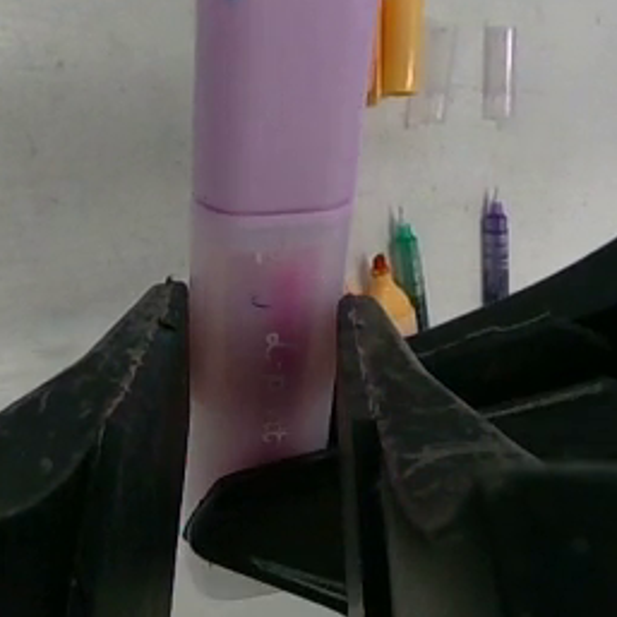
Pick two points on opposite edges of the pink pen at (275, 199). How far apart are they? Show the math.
True size ≈ 2.2 cm
Endpoints: (195, 198), (351, 201)
Apparent size = sqrt((351 - 195)^2 + (201 - 198)^2) = 156 px
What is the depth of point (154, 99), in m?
0.294
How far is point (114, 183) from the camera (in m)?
0.285
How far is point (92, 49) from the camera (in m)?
0.277
